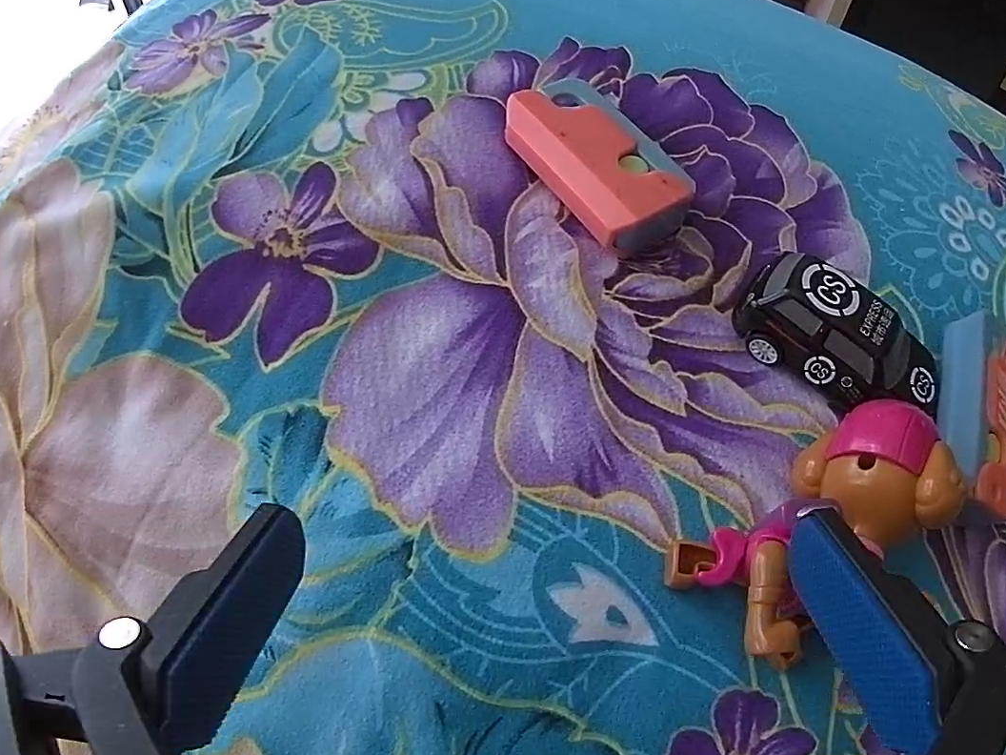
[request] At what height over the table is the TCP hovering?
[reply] 0.017 metres
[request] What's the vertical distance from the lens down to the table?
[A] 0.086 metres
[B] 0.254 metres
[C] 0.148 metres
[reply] [C]
